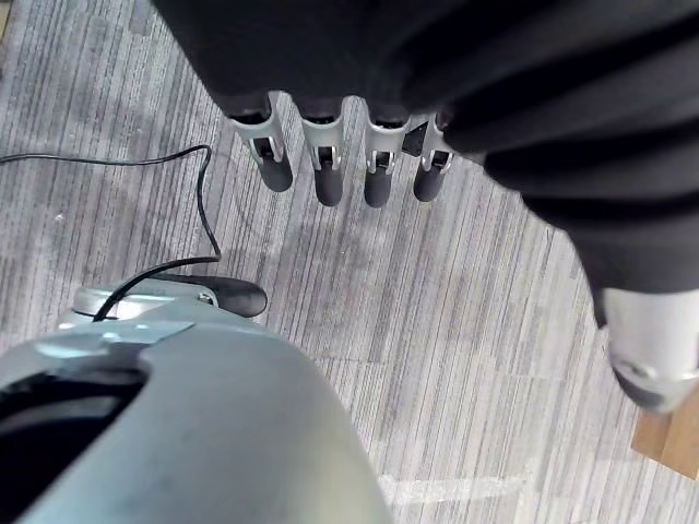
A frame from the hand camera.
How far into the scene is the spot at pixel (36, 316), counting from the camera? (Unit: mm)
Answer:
509
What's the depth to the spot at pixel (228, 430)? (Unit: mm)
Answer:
102
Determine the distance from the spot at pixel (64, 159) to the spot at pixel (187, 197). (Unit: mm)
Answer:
166
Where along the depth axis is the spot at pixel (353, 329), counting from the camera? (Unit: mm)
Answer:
690
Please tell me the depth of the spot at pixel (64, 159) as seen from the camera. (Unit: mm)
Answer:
496
